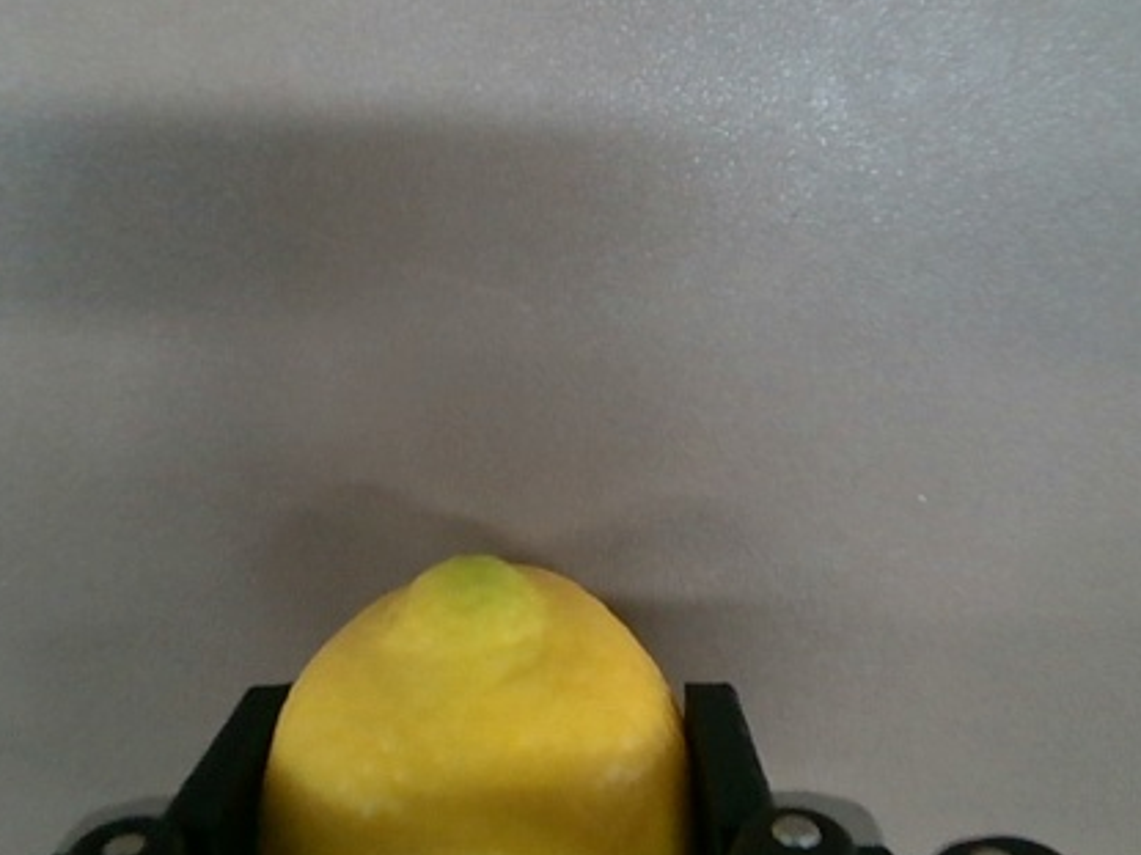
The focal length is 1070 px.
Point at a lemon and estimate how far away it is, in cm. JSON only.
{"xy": [477, 773], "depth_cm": 13.1}
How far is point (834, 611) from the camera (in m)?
0.178
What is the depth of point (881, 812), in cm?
18.5
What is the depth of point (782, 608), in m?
0.178
